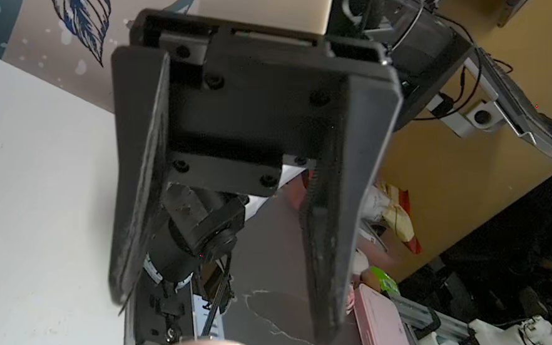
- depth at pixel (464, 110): 0.803 m.
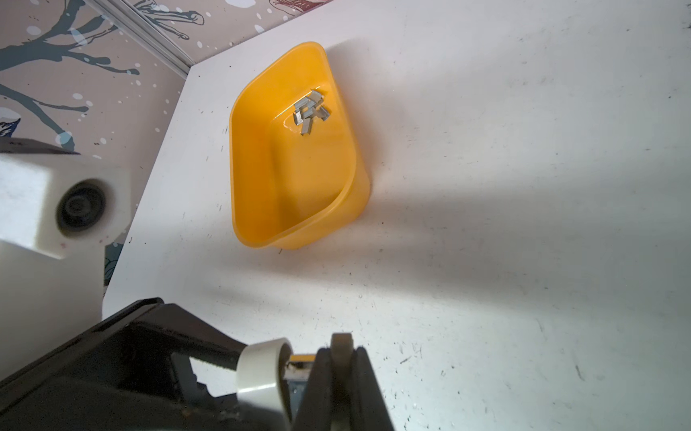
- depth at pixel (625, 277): 0.193 m.
